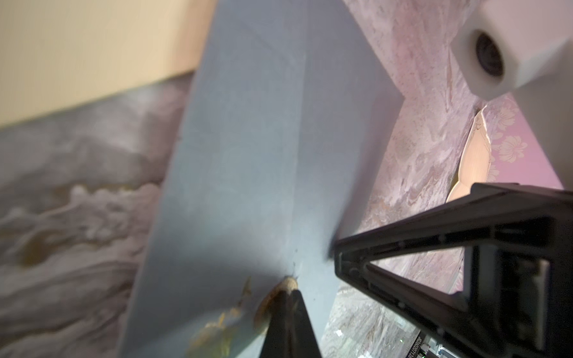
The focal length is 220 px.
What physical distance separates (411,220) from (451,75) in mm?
138

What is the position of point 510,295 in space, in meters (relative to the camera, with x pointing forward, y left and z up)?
(0.077, -0.081, -0.040)

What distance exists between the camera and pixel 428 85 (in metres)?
0.144

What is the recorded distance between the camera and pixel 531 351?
0.070m

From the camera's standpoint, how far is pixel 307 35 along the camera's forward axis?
0.226 ft

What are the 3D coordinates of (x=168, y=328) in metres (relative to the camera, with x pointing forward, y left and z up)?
(0.065, 0.035, -0.041)

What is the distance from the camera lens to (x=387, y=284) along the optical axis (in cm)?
10.0

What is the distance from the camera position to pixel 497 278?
0.259 feet

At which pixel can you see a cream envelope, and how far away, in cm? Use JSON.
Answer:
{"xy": [84, 37], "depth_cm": 3.9}

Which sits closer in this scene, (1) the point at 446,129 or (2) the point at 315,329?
(2) the point at 315,329

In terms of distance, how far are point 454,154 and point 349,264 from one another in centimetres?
21.2

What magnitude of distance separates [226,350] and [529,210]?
11.6 cm

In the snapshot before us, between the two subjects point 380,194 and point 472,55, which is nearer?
point 472,55

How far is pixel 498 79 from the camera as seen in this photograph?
0.282 feet

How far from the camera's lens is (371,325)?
0.196 m

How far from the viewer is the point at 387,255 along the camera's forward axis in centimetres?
9.7

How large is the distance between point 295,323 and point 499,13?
121 millimetres

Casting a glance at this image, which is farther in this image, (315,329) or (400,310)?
(315,329)
